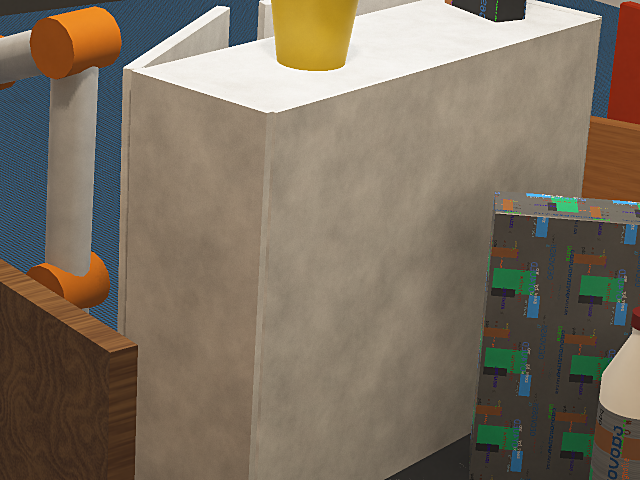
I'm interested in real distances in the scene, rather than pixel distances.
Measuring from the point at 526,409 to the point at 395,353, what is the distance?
141 mm

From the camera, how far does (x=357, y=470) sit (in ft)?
5.83

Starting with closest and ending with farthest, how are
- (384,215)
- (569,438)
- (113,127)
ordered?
(384,215) < (569,438) < (113,127)

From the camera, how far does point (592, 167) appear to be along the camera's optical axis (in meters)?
3.09

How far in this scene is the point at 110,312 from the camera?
4.33 m

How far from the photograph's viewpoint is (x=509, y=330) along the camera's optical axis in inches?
69.68

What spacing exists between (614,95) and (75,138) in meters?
2.85

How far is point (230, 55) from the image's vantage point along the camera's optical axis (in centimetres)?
168.7

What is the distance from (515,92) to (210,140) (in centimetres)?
36.9

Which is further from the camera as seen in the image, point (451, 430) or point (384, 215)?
point (451, 430)

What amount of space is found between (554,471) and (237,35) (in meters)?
4.99

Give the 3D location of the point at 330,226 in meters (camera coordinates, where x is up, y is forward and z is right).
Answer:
(0.012, 1.635, 0.009)

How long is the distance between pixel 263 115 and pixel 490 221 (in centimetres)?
38.4

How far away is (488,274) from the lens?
177.0cm

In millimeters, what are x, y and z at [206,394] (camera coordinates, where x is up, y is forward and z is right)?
(-137, 1660, -101)

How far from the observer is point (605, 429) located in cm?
169.7

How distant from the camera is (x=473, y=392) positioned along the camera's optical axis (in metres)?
1.91

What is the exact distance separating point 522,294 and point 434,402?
166 mm

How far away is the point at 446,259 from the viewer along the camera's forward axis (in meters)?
1.80

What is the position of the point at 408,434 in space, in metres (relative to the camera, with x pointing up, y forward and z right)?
(-0.191, 1.832, 0.087)

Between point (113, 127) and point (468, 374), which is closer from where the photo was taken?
point (468, 374)

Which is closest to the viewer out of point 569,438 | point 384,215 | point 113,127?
point 384,215
